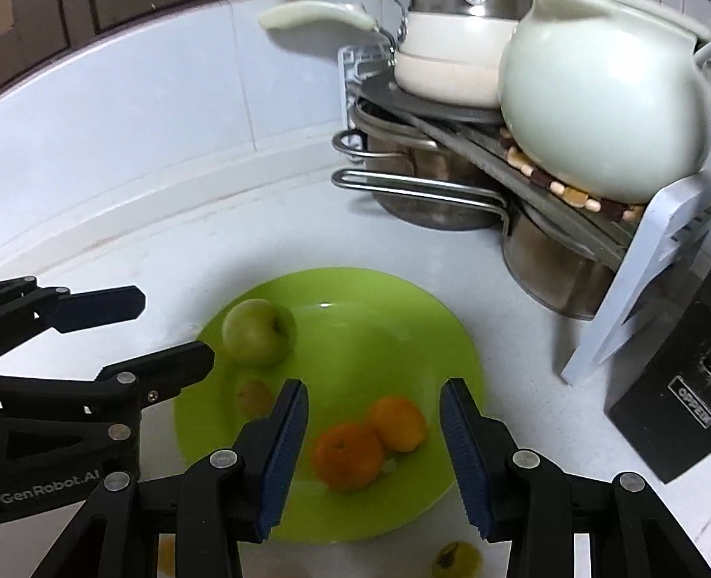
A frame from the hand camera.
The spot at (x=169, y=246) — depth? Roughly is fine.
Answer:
Around 40cm
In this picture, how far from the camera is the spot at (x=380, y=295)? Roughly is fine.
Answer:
Around 31cm
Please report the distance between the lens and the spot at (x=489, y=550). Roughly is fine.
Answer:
Around 17cm
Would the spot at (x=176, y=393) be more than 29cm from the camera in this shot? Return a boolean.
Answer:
False
